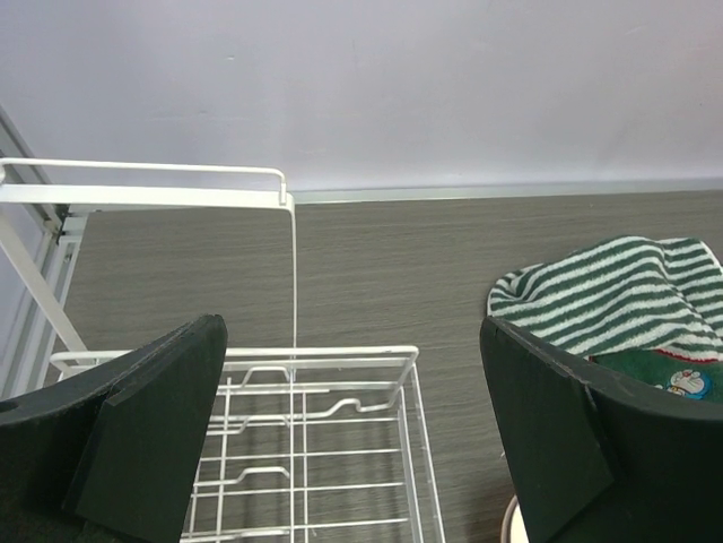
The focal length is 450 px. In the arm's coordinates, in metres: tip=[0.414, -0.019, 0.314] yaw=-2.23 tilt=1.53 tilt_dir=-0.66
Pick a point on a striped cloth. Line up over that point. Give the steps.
Striped cloth: at (628, 293)
Going straight down, the gripper lands at: (329, 498)
Gap right in the image ≈ 0.295 m
Gap up in the image ≈ 0.176 m
Image right, in the arm's axes = (cos(yaw), sin(yaw)) = (cos(-2.23), sin(-2.23)) = (-0.612, -0.790)
Image up, in the arm's axes = (-sin(yaw), cos(yaw)) = (0.790, -0.612)
Move = gap right × image right + gap up × image up = 0.295 × (-0.612, -0.790) + 0.176 × (0.790, -0.612) = (-0.041, -0.341) m
Target = tip + move = (0.414, -0.019) + (-0.041, -0.341) = (0.373, -0.360) m
Distance to move = √((-0.041)² + (-0.341)²) = 0.343 m
Lined up to begin with (within 0.02 m)? 0.343 ≥ 0.02, so no
